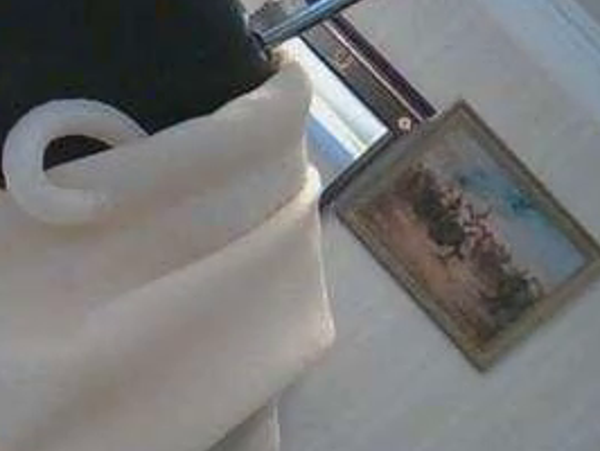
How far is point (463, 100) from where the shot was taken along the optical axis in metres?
3.471

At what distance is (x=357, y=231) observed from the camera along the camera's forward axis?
341.8cm

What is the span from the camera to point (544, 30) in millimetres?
3494

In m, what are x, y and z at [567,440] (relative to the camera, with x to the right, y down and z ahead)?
(0.974, 0.804, 3.407)

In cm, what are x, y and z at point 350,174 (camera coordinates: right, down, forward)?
(17.4, -18.1, 340.6)

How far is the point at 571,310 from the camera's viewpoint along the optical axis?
3.438 m

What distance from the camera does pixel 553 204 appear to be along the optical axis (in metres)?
3.452

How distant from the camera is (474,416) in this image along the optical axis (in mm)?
3401

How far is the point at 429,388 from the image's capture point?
340.3cm

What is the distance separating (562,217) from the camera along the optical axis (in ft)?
11.322

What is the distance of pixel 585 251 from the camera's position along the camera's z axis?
135.68 inches
